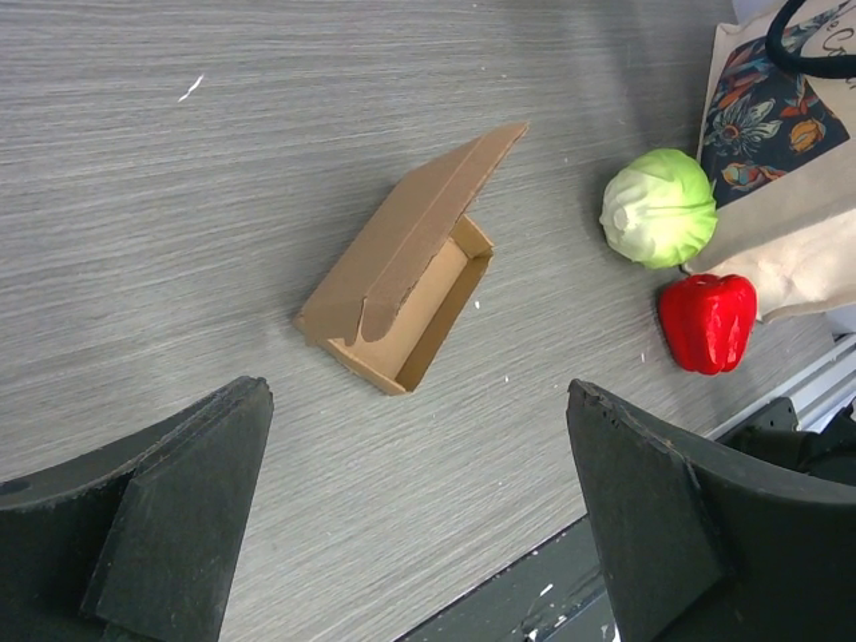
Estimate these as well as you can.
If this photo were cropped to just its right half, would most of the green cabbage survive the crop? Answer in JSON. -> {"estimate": "yes"}
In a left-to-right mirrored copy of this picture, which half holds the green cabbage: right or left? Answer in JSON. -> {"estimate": "left"}
